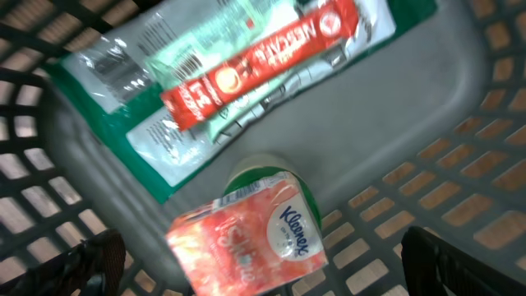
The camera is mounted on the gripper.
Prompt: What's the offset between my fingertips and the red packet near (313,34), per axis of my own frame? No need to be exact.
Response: Right: 4 cm; up: 6 cm; forward: 13 cm.

